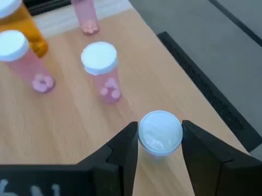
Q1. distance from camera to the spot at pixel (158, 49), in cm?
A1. Estimated at 21.1 cm.

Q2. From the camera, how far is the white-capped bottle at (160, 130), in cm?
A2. I'd estimate 10.1 cm.

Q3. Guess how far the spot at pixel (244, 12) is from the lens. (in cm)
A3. The spot at pixel (244, 12) sits about 169.0 cm away.

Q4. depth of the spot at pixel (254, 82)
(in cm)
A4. The camera is 129.1 cm from the spot at pixel (254, 82).

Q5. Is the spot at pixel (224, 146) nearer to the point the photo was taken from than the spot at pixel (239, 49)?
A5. yes

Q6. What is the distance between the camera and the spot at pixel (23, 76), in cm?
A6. Approximately 16.7 cm.

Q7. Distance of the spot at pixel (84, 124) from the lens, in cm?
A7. Depth: 17.1 cm.

